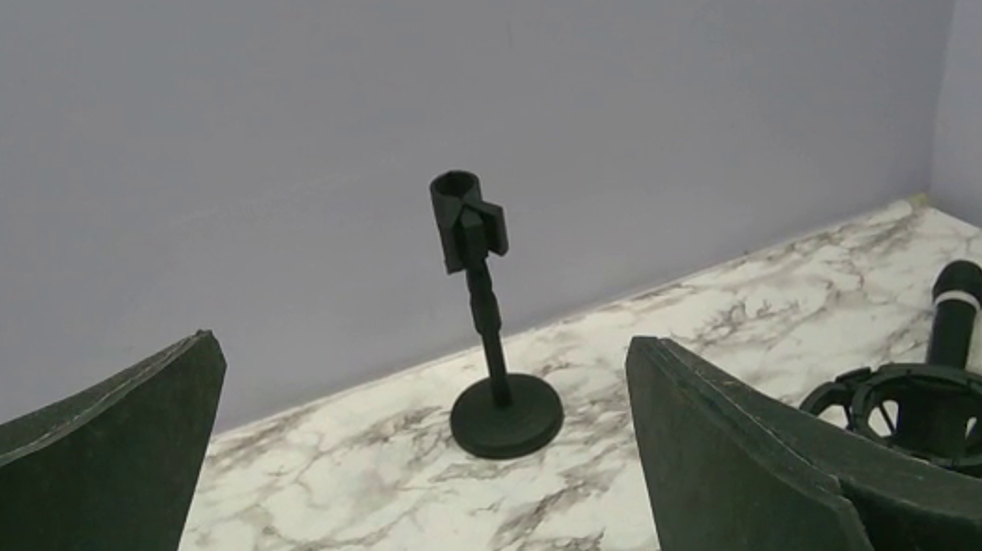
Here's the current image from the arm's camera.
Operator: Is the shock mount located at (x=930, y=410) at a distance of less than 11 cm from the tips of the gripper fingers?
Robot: No.
